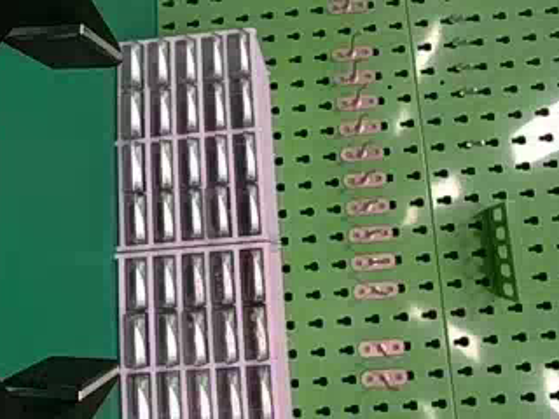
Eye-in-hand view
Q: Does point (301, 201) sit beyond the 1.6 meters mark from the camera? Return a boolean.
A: False
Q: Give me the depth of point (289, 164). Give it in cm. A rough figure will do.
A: 70 centimeters.
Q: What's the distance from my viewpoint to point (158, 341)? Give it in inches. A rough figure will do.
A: 21 inches.
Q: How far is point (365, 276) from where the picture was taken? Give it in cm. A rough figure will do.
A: 66 centimeters.
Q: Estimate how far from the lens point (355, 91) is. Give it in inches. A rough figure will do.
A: 28 inches.
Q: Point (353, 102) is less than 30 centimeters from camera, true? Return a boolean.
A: False
